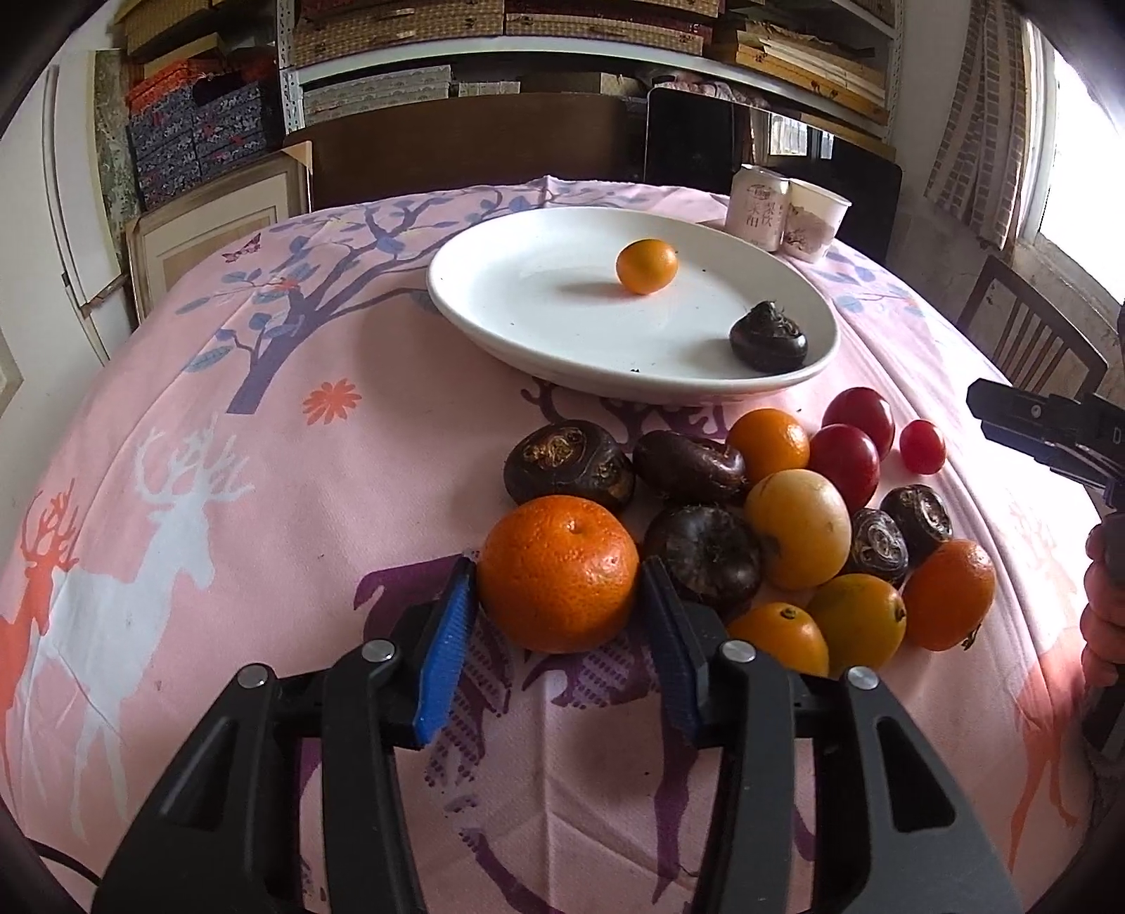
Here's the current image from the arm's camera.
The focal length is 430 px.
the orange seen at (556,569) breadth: 4.1 cm.
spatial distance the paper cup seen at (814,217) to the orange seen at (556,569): 45.0 cm.
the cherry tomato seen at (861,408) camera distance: 16.5 cm.
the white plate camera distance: 27.0 cm.
